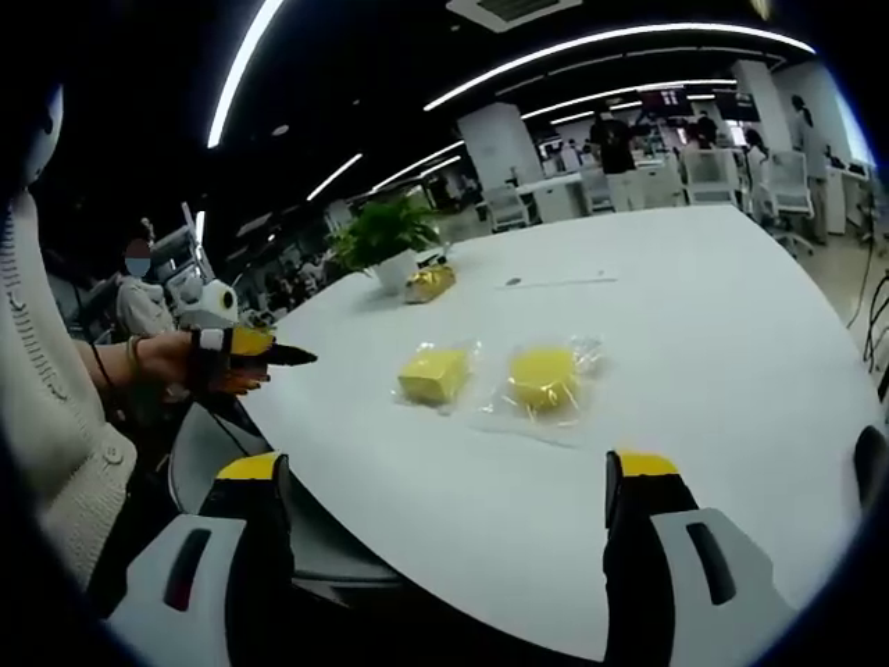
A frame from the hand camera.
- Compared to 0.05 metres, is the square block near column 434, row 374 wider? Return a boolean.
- true
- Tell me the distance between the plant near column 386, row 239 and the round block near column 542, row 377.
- 0.742 metres
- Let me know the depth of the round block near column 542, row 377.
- 0.309 metres
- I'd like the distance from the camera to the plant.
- 0.897 metres
